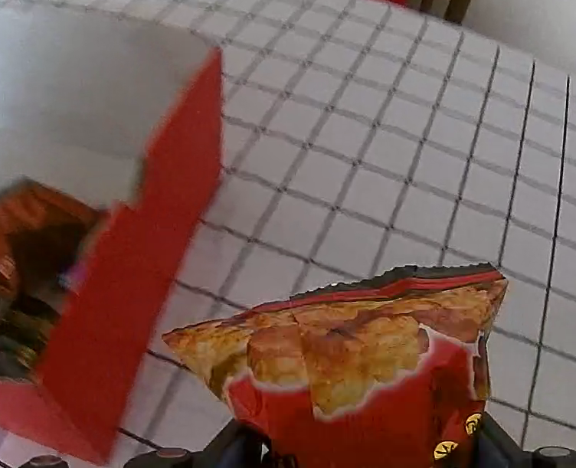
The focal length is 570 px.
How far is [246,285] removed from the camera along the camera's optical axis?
1.095 feet

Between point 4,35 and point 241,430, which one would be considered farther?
point 4,35

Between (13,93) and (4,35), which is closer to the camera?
(4,35)

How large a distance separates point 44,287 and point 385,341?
9.33 inches

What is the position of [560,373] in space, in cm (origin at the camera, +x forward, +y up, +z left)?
(31.0, -8.3, -16.3)

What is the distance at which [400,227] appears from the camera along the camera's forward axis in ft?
1.21

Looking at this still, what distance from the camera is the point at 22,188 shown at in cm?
30.1

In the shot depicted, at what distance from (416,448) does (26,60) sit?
0.34m

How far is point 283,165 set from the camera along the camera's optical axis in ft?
1.30

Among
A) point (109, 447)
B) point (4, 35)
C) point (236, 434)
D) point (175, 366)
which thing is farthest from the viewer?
point (4, 35)

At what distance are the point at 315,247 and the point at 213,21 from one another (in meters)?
0.27

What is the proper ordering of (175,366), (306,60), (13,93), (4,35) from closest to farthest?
(175,366), (4,35), (13,93), (306,60)

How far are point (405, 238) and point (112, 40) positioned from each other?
0.22m

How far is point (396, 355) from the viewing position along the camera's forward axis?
12.2cm

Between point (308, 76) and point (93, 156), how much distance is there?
184mm

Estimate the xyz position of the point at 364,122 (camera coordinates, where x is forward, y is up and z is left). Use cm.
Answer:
(42.9, 8.6, -5.7)

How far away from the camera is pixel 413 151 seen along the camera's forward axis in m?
0.41

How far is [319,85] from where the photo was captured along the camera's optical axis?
452mm

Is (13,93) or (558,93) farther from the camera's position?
(558,93)

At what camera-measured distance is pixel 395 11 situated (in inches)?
21.10

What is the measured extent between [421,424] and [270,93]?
14.11 inches

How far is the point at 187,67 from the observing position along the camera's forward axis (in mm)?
315

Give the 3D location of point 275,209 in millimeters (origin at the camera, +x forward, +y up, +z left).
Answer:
(370, 16, 8)
